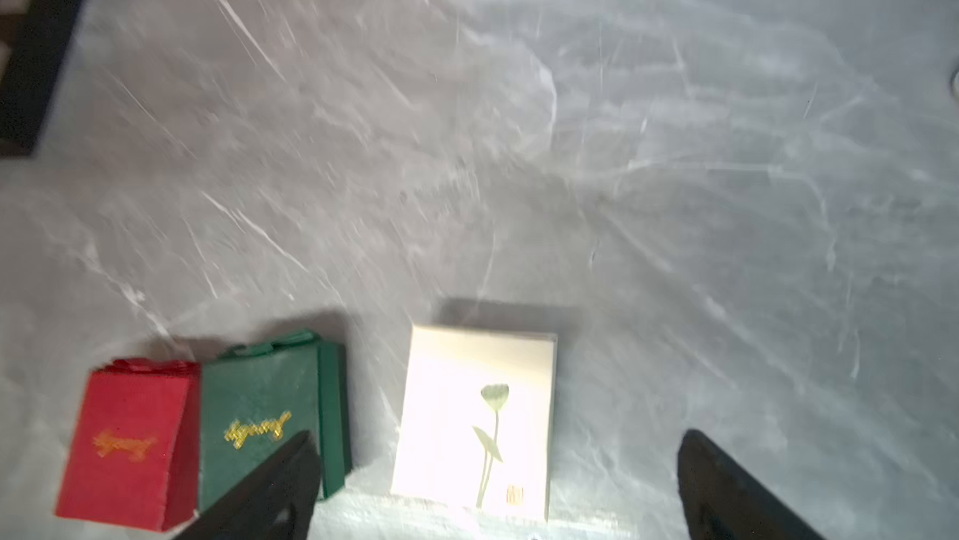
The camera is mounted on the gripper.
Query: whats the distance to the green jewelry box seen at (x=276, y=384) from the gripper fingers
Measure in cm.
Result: approx. 19.6 centimetres
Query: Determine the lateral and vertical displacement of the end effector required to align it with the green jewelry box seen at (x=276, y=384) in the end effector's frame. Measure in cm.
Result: left 14.1 centimetres, then down 8.9 centimetres
